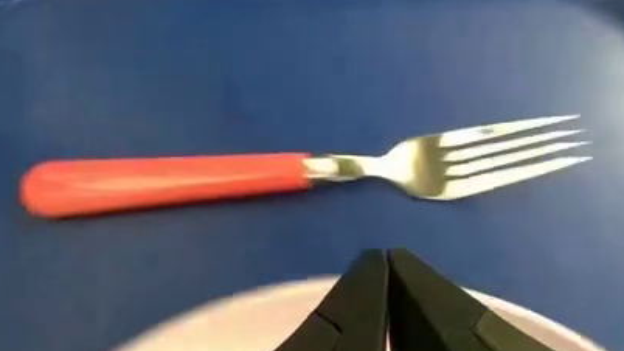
1. Which would the camera see as farther away: the pink-handled silver-tined fork near 300,173 or the spot at 322,326?
The pink-handled silver-tined fork near 300,173
2. Is distance camera to the spot at 121,67 smaller than 10 inches?
Yep
3. If I'm looking through this camera, how far away is the spot at 388,145? Roughly is fine.
8 inches
4. Estimate depth: the spot at 506,86. Roughly is fine.
9 inches
5. Could you check if the spot at 87,213 is closer to the camera than 9 inches?
Yep
6. Depth of the spot at 104,205 from the viewer? Roughly is fine.
7 inches
7. Find the depth of the spot at 455,269. Roughly is fine.
8 inches
